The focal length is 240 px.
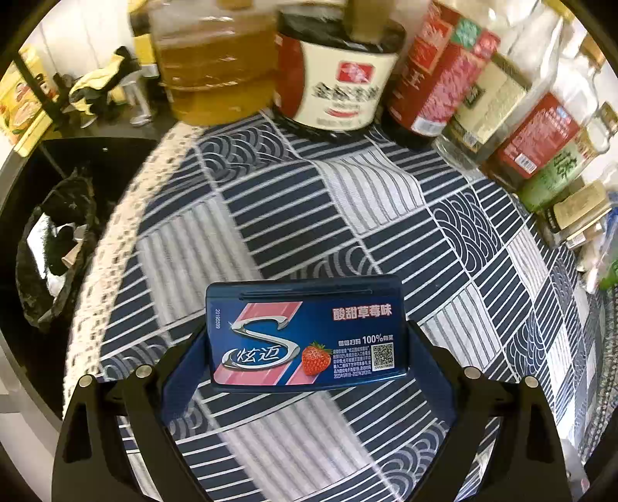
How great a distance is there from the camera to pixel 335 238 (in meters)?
0.163

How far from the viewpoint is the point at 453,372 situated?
0.067m

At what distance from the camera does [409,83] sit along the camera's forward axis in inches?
5.69

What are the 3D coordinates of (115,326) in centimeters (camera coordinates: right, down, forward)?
(-13.8, 4.9, 12.3)

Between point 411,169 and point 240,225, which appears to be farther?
point 411,169

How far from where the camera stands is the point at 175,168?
0.167 m

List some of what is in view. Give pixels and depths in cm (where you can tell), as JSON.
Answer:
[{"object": "black bag", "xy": [58, 251]}, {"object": "blue strawberry gum pack", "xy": [270, 309], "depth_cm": 9.7}, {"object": "patterned tablecloth", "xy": [348, 209], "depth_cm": 17.2}]

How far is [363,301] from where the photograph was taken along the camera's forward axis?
0.331 feet

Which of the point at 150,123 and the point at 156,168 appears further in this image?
the point at 150,123

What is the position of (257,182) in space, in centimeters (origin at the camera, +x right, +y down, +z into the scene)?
(-3.9, -5.6, 16.9)

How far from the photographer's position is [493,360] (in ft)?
0.472

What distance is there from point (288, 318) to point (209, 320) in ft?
0.113

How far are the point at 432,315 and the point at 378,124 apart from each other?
0.188 m

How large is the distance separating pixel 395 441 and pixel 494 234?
20.6 cm

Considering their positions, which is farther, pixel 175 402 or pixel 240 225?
pixel 240 225

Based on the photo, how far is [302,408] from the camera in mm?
125

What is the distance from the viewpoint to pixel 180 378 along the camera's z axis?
7.1 cm

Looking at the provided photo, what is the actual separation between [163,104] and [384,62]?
9.26 inches
